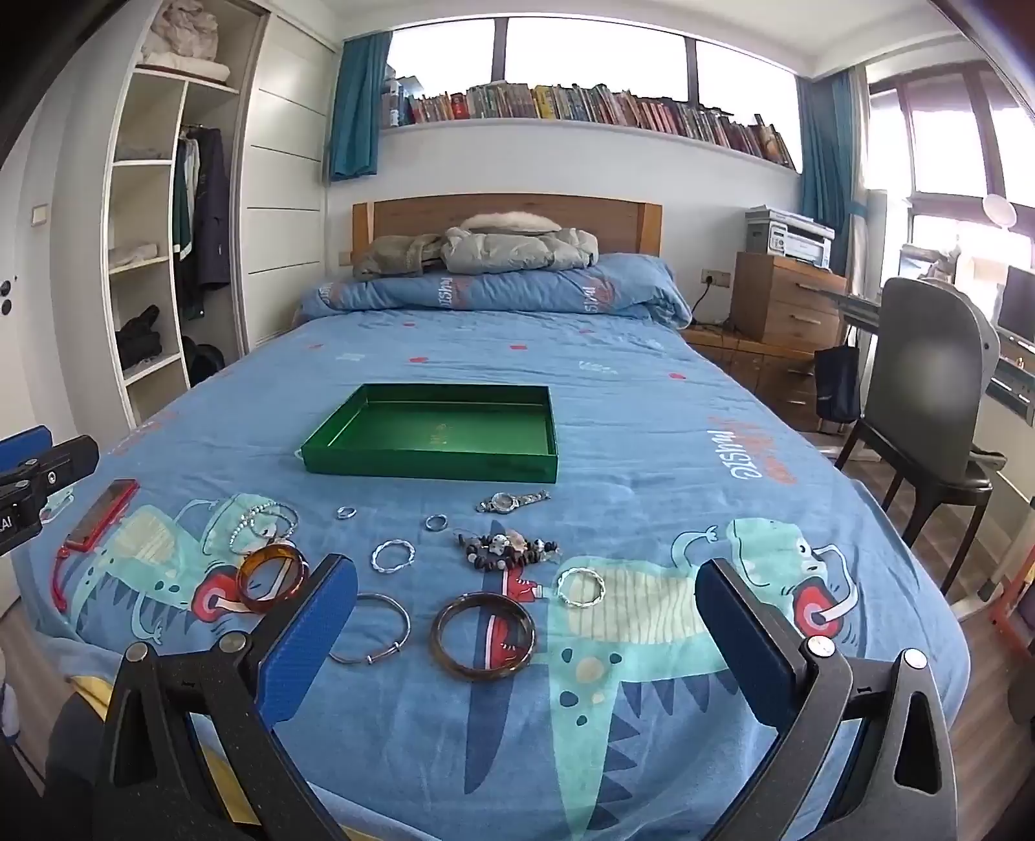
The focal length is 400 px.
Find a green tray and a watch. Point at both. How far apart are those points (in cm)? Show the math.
Green tray: pixel (411, 430), depth ≈ 53.0 cm
Watch: pixel (501, 503), depth ≈ 39.0 cm
Offset in the image plane ≈ 15.3 cm
Depth offset = 53.0 − 39.0 = 14.0 cm
Distance = √(offset in the image plane² + depth offset²) = √(15.3² + 14.0²) = 20.7 cm
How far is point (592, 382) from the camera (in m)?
0.75
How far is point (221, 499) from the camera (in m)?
0.37
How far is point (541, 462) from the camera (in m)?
0.42
